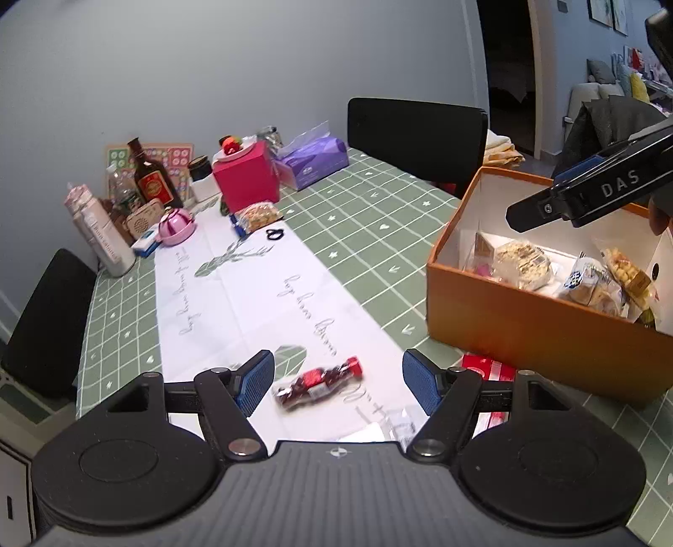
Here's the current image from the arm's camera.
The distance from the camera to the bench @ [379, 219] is 54 cm.
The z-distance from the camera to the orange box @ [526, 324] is 24 cm.
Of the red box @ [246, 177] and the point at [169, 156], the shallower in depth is the red box @ [246, 177].
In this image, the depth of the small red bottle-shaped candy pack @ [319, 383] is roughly 31 cm.
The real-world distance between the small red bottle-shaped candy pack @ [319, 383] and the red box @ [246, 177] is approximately 48 cm.
